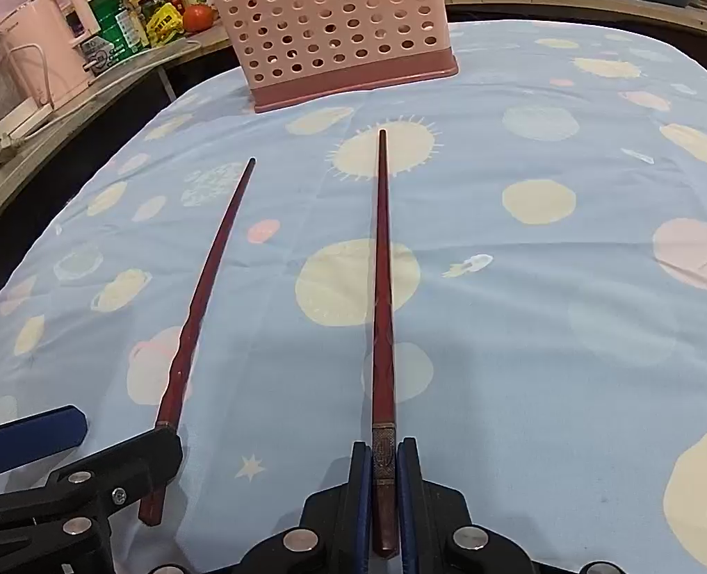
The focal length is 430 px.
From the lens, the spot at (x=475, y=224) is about 19 centimeters away.
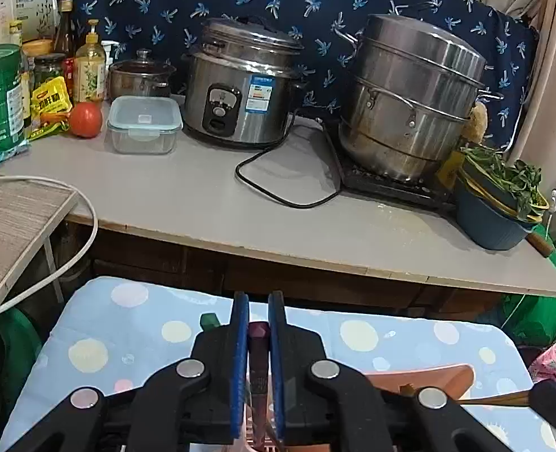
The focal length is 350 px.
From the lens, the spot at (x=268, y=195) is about 61 centimeters away.
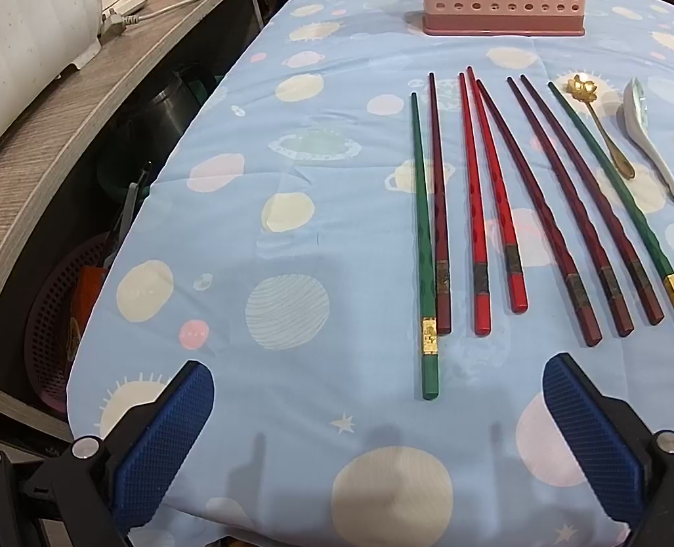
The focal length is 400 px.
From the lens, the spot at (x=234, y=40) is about 67 centimeters away.
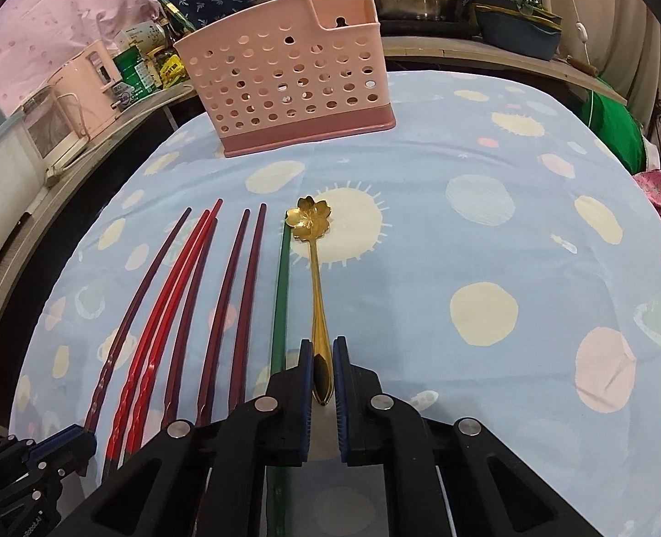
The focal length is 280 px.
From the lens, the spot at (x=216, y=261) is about 18 centimeters away.
